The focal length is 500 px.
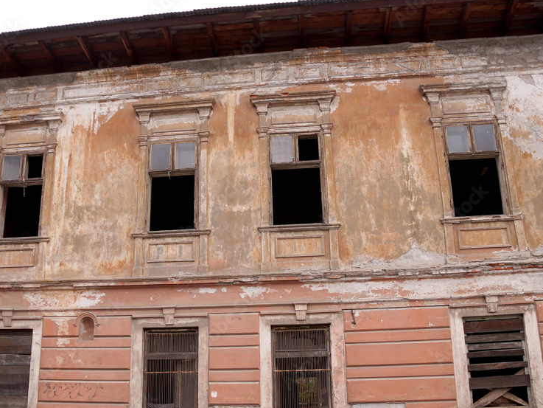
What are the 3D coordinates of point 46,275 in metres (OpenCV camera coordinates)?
(-3.68, 1.17, 8.06)

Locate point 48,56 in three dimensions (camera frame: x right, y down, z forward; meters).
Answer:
(-3.97, -2.62, 8.89)

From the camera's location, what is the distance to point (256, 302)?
7532mm

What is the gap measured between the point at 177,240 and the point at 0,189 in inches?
135

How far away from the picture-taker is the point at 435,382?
7.00 metres

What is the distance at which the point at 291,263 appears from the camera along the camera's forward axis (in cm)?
765

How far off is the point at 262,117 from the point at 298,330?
3.51m

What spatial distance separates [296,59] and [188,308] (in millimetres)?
4509

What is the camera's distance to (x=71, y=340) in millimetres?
7751

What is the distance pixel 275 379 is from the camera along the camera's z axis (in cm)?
731

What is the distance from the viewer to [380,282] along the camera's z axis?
7.44 m

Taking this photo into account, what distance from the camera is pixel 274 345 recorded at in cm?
747

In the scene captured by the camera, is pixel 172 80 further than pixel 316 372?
Yes

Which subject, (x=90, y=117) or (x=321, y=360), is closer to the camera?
(x=321, y=360)

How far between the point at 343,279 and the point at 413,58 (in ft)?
12.9

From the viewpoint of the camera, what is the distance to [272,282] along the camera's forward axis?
7.53m

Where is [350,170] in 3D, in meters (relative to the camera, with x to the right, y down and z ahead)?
(1.26, -0.53, 7.98)

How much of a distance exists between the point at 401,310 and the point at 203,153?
402 cm

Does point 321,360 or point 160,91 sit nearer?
point 321,360

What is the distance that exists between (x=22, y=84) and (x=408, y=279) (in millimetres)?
7554

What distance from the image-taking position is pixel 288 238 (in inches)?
306
